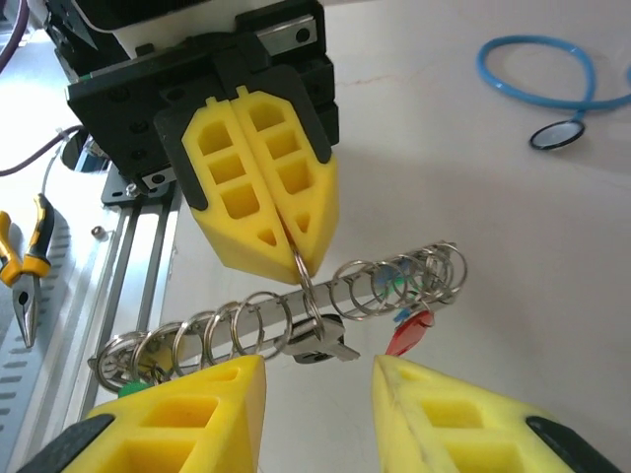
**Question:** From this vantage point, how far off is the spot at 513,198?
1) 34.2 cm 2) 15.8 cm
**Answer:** 1

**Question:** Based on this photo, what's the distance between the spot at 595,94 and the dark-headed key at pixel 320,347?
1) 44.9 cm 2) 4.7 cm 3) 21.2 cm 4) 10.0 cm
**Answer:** 1

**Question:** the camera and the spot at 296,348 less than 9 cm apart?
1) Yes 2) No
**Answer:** 2

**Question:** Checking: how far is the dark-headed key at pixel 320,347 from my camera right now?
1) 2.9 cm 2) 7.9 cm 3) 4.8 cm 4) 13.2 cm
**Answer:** 4

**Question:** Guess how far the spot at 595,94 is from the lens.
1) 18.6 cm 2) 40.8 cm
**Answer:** 2

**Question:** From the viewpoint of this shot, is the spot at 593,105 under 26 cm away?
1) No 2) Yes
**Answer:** 1

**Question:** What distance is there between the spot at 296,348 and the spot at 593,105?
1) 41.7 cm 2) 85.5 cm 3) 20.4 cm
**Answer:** 1

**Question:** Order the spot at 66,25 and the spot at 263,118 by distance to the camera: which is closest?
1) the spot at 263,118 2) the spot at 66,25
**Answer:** 1

